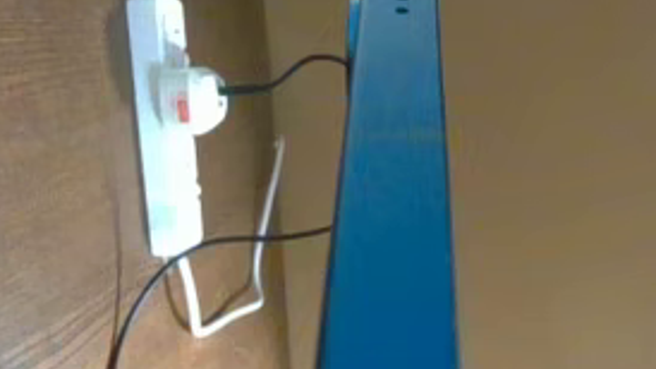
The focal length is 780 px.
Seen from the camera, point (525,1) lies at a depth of 92.1 cm.
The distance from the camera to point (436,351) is 7.1 cm.
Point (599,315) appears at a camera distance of 96.9 cm.
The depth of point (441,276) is 7.7 cm.
